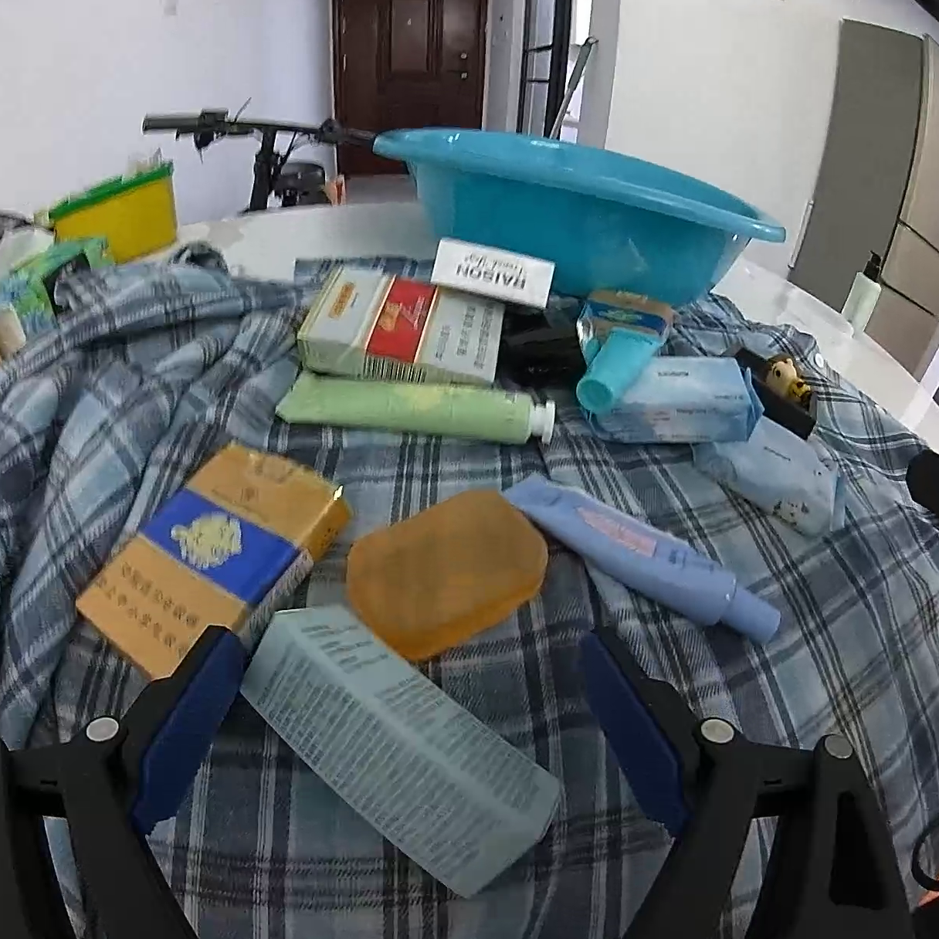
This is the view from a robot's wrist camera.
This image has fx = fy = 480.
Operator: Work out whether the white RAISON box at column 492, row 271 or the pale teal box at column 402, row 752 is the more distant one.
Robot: the white RAISON box
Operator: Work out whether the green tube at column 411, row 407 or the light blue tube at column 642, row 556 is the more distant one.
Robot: the green tube
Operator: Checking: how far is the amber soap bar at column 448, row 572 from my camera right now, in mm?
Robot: approximately 140 mm
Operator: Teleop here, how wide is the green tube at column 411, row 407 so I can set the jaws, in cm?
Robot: approximately 2 cm
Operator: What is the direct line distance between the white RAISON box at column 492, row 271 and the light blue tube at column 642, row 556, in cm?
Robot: approximately 14 cm
